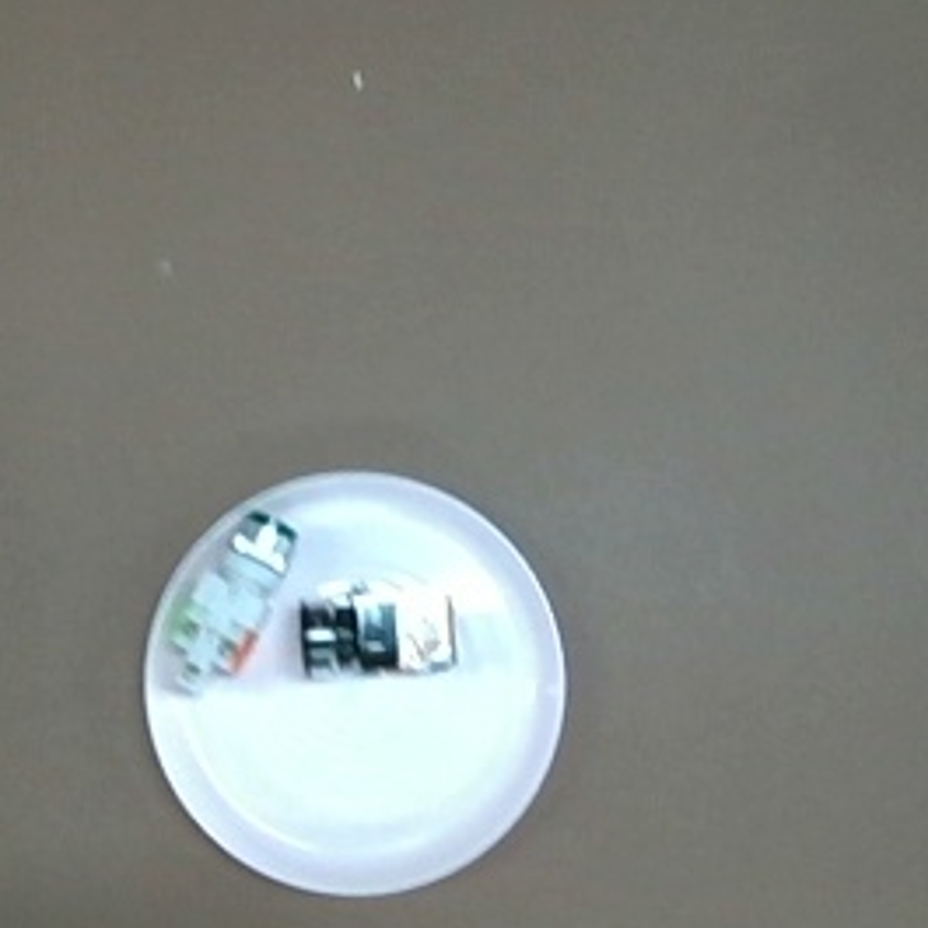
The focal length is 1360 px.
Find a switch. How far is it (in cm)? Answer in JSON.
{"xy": [369, 635], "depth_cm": 61.2}
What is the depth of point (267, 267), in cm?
63.4
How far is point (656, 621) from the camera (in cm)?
62.0
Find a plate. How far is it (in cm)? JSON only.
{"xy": [348, 810], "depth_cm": 60.7}
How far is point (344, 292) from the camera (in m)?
0.634
